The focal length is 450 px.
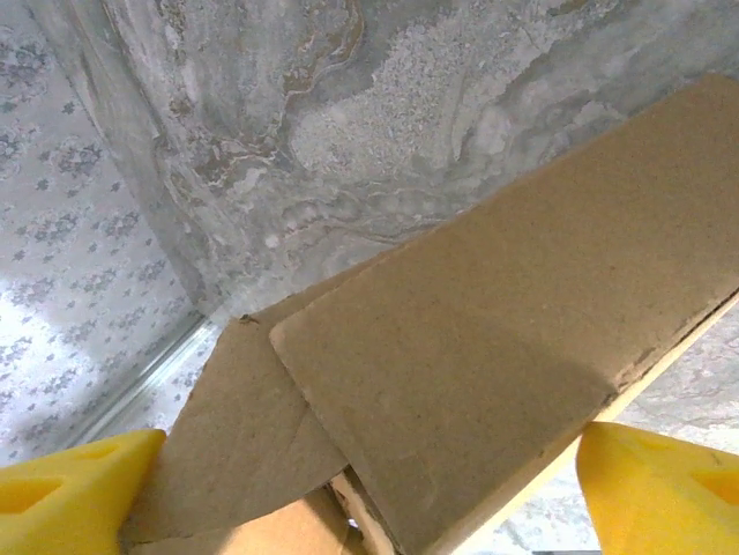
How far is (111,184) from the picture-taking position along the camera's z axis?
550 mm

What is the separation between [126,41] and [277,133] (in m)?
0.145

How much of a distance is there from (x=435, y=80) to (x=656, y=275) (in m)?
0.141

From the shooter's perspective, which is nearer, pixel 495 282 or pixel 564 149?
pixel 495 282

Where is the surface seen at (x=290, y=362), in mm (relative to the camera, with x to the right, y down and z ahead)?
(-16, 17, 89)

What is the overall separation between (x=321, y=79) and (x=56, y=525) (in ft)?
0.753

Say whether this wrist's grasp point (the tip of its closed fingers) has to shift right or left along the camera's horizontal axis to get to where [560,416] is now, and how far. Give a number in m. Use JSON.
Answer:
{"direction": "right", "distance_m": 0.033}

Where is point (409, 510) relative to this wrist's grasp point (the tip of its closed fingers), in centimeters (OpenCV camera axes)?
(0.5, 0.2, -2.1)

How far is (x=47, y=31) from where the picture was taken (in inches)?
15.50

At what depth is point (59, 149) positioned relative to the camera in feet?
1.551

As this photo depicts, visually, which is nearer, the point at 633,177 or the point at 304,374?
the point at 304,374

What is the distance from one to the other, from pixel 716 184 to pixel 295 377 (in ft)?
0.365

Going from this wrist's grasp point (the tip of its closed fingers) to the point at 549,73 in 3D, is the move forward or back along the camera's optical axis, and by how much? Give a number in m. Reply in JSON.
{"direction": "forward", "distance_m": 0.076}

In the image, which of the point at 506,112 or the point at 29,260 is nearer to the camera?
the point at 506,112

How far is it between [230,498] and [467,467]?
0.040 m

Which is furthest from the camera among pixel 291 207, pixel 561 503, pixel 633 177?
pixel 561 503

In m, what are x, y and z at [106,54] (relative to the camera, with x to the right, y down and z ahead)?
(-0.214, -0.181, 0.362)

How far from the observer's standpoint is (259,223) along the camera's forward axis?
0.419 m

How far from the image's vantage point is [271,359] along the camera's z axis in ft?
0.303

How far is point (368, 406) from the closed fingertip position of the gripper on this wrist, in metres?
0.016

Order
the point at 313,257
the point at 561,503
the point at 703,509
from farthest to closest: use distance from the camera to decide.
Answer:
the point at 561,503 → the point at 313,257 → the point at 703,509

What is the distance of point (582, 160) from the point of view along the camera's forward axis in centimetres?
12.0

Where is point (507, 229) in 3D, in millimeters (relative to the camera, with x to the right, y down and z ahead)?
(32, -11, 105)

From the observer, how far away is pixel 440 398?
0.083 meters

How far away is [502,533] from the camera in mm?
707

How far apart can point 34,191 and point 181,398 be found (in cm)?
45.7

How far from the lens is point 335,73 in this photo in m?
0.233
